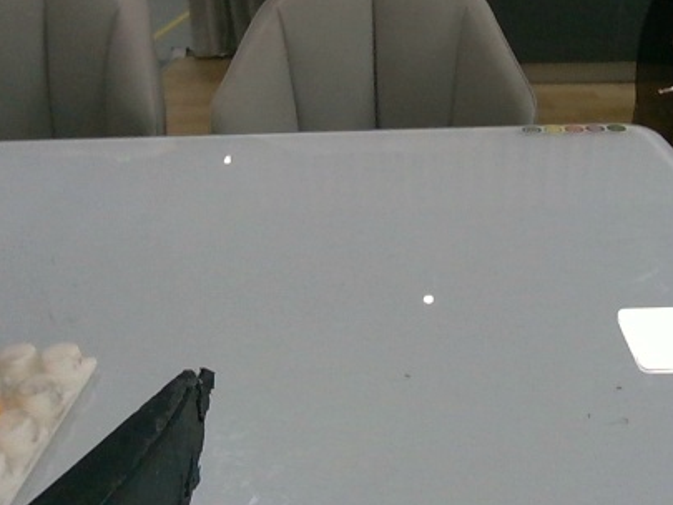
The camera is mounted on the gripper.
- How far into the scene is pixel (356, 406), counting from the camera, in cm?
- 46.7 cm, roughly.
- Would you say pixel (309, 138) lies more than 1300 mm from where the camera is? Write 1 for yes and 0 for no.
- 0
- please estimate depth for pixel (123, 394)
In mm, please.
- Looks like 490 mm.
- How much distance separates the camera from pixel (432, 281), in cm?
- Approximately 59.1 cm.
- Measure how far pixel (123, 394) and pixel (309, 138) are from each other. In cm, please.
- Estimated: 49.6 cm.
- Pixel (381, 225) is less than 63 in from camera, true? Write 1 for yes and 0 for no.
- 1
